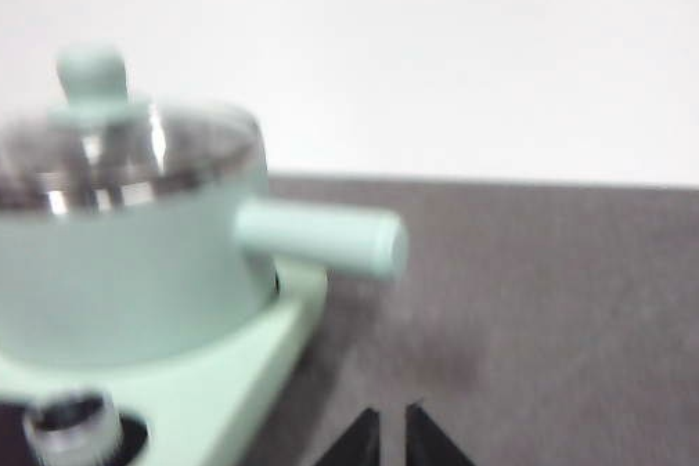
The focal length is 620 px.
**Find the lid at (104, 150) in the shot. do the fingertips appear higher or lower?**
Lower.

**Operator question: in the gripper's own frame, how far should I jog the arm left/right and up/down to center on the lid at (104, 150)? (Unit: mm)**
Left: 138 mm, up: 21 mm.

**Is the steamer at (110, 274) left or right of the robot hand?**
Left.

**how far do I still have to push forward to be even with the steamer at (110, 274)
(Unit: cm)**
15.5 cm.

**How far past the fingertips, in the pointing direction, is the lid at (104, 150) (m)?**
0.200 m.

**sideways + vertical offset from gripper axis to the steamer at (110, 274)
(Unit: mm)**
Left: 125 mm, down: 27 mm.

